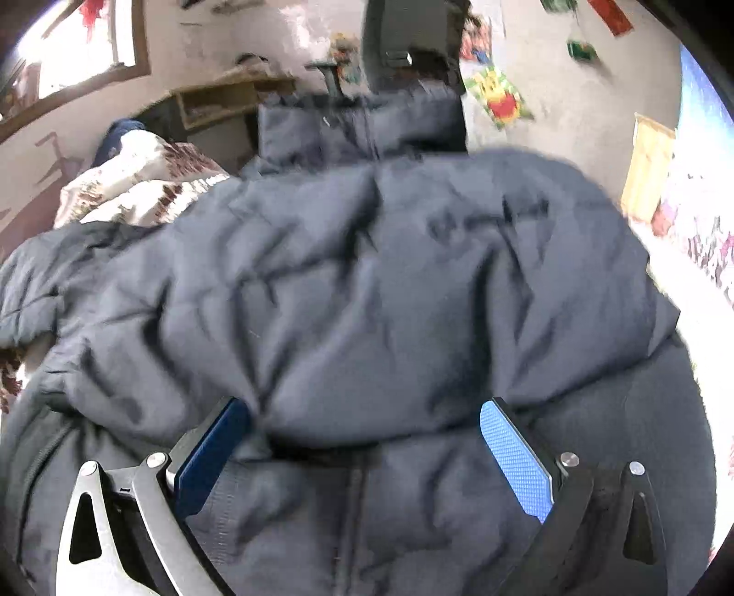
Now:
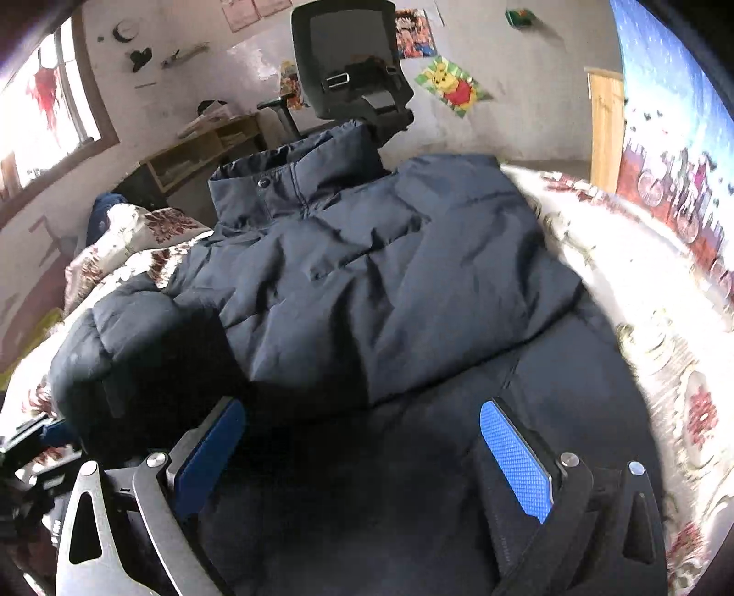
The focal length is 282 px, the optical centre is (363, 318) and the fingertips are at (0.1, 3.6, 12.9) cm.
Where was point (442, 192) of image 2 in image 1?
[562, 185]
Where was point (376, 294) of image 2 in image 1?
[518, 274]
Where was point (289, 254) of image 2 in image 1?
[388, 194]
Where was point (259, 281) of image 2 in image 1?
[348, 216]
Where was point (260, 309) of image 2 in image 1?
[347, 254]
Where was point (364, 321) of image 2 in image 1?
[509, 303]
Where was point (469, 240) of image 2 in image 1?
[604, 242]
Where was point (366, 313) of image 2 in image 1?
[510, 294]
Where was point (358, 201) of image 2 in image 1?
[468, 165]
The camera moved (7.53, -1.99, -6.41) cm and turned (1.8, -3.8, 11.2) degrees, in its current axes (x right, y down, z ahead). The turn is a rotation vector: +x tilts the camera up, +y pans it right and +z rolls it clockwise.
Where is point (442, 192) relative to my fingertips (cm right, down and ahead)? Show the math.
In image 1: (562, 185)
Lens distortion: too large to triangulate
Depth ≈ 21.9 cm
Right of the camera ≈ 6.8 cm
Down from the camera ≈ -10.9 cm
From the fingertips = (right, down, depth) - fingertips = (6.8, -10.9, 21.9) - (0.1, 3.6, 12.9) = (6.7, -14.5, 9.0) cm
Between the fingers? no
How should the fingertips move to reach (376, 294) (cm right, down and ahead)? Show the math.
In image 1: (518, 274)
Lens distortion: too large to triangulate
Depth ≈ 19.0 cm
Right of the camera = (x - centre x) × depth / focal length = (376 - 363) × 19.0 / 282 = 0.9 cm
Down from the camera = (y - centre y) × depth / focal length = (294 - 318) × 19.0 / 282 = -1.6 cm
From the fingertips = (right, down, depth) - fingertips = (0.9, -1.6, 19.0) - (0.1, 3.6, 12.9) = (0.8, -5.2, 6.1) cm
Between the fingers? no
